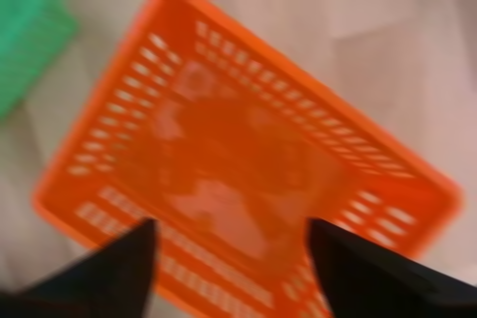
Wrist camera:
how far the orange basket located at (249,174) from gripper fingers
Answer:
8 centimeters
